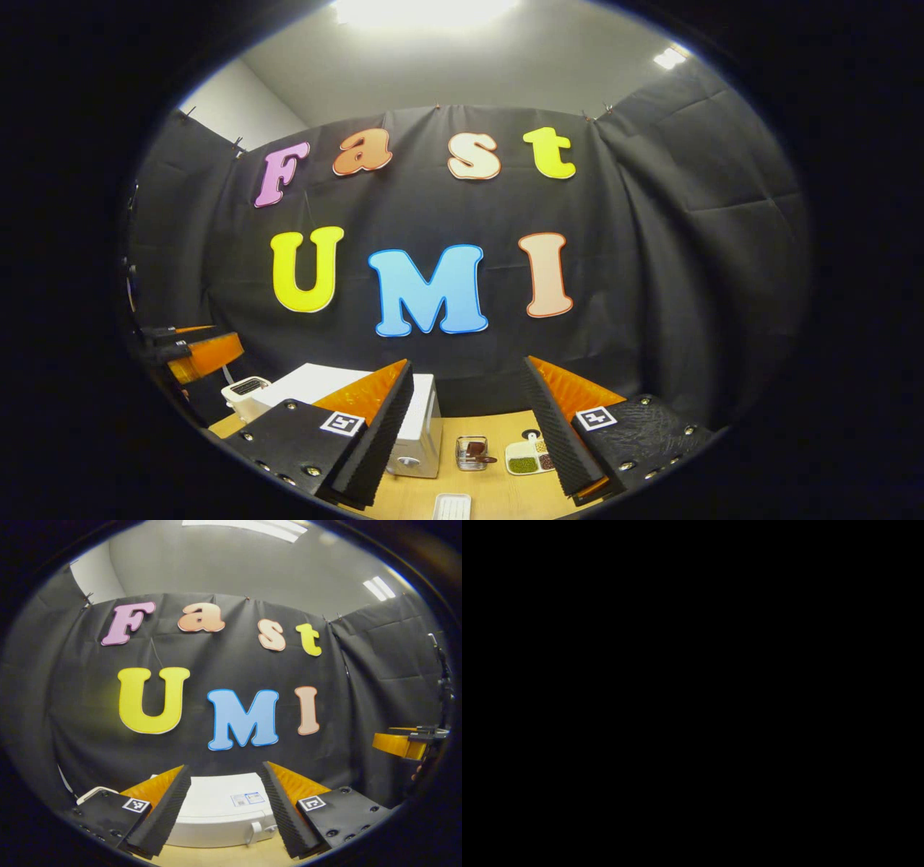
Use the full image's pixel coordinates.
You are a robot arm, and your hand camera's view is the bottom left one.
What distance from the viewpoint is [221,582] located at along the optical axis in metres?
1.567

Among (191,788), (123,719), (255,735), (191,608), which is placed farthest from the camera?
(191,608)

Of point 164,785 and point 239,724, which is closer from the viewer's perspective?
point 164,785

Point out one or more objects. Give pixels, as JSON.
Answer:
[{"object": "white microwave oven", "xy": [216, 814]}]

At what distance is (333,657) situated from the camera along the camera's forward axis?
38.20 inches

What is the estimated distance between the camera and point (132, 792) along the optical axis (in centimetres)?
7.2

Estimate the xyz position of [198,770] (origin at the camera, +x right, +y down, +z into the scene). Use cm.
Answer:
(-14.2, 38.9, 59.8)

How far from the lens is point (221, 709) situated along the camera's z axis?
68.6 centimetres

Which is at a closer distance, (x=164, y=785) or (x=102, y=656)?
(x=164, y=785)

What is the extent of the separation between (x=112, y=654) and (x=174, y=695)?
1.479 ft

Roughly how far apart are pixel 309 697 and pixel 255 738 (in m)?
0.424

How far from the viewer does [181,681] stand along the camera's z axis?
666mm

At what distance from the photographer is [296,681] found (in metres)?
0.840

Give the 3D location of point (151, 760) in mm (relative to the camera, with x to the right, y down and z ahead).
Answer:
(-342, 332, 546)

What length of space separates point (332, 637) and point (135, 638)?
1.450 metres

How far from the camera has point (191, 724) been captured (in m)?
0.641

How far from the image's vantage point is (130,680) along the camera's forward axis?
0.597 m

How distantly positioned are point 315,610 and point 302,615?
113.7 centimetres
